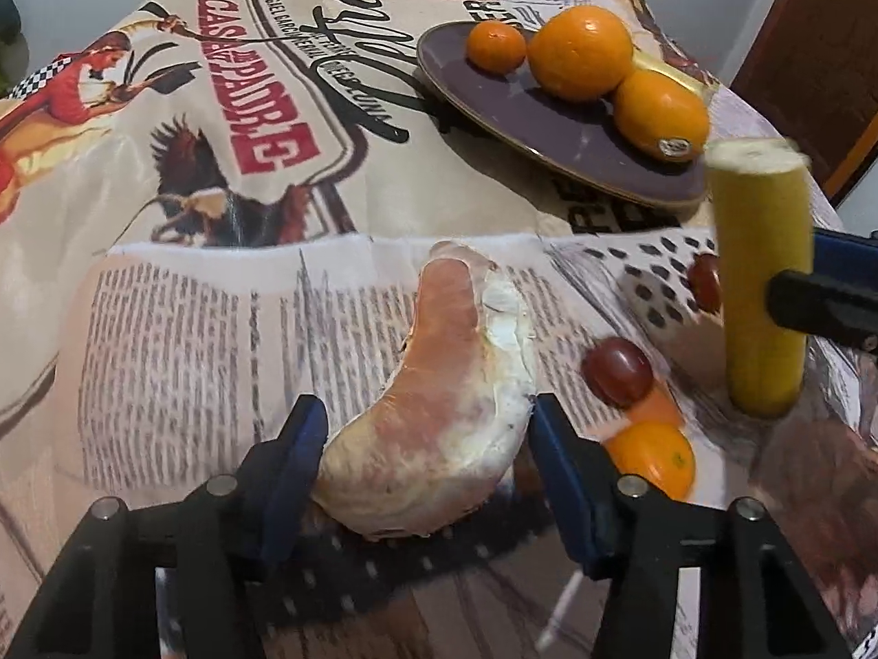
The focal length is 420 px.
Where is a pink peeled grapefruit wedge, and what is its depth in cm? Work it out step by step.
Position in the image: (436, 402)
Opposite edges: (390, 378), (520, 447)
Size in pixels = √((520 - 390)² + (447 - 378)²) = 147 px
Actual size ≈ 4.1 cm
Distance = focal length · actual size / size in pixels = 420 · 4.1 / 147 = 11.7 cm
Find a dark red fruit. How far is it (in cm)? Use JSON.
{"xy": [618, 371], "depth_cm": 13.1}
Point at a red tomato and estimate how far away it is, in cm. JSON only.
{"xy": [707, 282], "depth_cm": 16.7}
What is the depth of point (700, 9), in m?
1.264
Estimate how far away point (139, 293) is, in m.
0.126
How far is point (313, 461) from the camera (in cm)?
9.7
